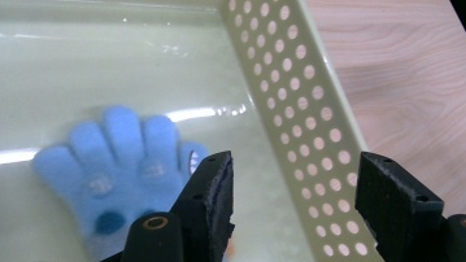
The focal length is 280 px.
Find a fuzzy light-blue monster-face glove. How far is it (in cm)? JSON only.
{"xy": [121, 170], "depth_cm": 15.8}
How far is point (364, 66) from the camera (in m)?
0.340
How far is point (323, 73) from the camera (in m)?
0.178
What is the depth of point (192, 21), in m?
0.233
